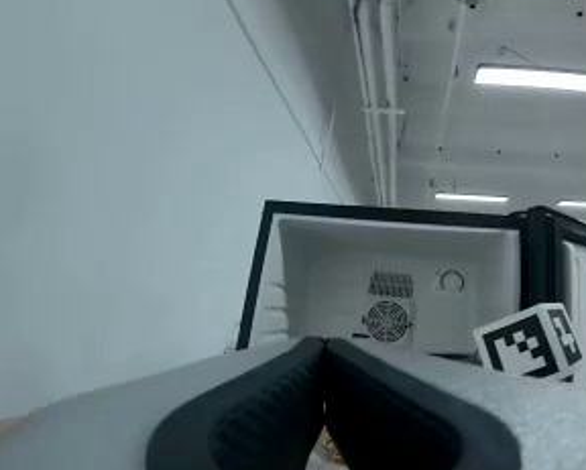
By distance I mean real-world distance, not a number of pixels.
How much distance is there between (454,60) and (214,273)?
2.34m

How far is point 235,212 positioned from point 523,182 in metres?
5.40

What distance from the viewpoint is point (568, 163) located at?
391.3 cm

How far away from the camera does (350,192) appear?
3773mm

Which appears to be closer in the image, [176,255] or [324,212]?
[324,212]

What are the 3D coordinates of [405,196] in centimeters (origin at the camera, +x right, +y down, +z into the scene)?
(198.8, -65.9, 514.3)

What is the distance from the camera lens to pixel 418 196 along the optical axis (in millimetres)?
5102

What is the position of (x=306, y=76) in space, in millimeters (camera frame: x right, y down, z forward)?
(80, -1110, 1967)

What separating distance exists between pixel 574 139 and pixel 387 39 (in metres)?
3.84

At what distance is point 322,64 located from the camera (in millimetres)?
2255

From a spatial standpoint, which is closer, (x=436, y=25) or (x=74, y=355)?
(x=74, y=355)

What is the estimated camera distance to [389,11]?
59.78 inches

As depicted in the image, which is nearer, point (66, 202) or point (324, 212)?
point (324, 212)

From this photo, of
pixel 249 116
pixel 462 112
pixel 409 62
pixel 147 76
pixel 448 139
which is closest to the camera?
pixel 147 76

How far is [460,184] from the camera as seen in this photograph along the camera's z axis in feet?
16.21

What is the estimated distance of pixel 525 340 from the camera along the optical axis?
20.9 cm

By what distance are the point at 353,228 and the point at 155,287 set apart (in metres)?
0.74

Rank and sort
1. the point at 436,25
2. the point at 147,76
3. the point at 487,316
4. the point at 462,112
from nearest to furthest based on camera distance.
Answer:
1. the point at 487,316
2. the point at 147,76
3. the point at 436,25
4. the point at 462,112

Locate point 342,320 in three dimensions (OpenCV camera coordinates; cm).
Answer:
(10.1, 17.9, 62.9)

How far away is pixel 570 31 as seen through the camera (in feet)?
6.04

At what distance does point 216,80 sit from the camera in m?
1.09

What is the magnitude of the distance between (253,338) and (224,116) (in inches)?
39.10

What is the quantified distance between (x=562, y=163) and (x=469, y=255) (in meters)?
5.55
